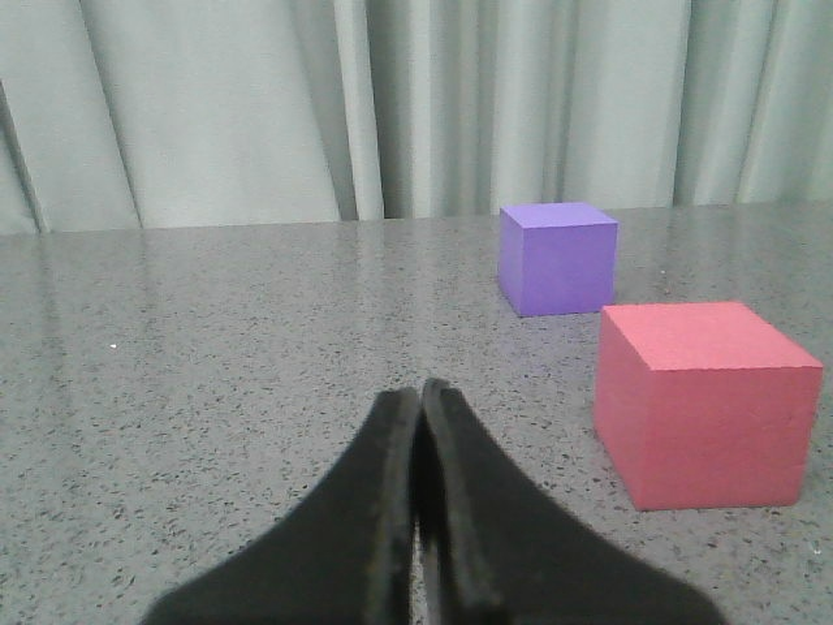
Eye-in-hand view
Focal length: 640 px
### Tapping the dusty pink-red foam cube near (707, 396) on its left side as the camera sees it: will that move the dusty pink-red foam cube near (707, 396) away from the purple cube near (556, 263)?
yes

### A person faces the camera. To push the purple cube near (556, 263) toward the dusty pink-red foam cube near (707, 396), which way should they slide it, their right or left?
left

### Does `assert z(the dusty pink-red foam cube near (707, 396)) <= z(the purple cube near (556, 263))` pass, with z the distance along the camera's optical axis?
yes

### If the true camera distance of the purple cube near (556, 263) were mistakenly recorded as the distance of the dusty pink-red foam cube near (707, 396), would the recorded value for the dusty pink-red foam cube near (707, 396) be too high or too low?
too high

